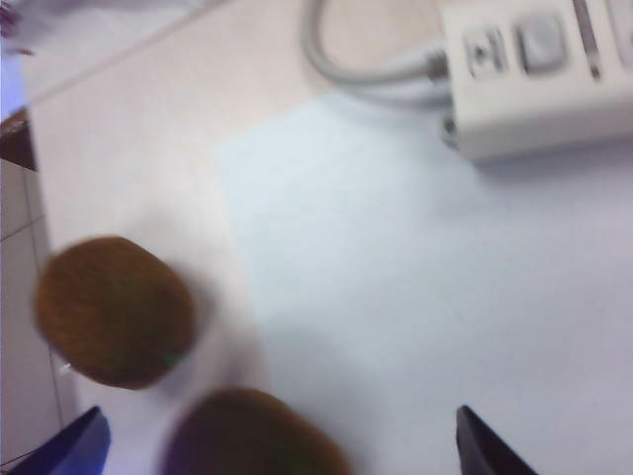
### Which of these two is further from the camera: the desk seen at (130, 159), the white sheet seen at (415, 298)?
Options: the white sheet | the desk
the desk

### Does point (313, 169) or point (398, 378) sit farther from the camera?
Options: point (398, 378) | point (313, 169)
point (313, 169)

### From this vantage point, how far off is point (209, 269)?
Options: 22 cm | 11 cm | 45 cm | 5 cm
22 cm

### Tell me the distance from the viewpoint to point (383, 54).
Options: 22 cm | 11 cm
22 cm

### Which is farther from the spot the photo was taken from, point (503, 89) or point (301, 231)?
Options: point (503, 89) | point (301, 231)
point (301, 231)

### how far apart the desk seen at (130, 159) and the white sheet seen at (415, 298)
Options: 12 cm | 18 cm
18 cm

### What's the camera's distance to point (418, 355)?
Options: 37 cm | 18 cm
18 cm

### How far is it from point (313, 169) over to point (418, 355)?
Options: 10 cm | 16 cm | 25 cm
10 cm

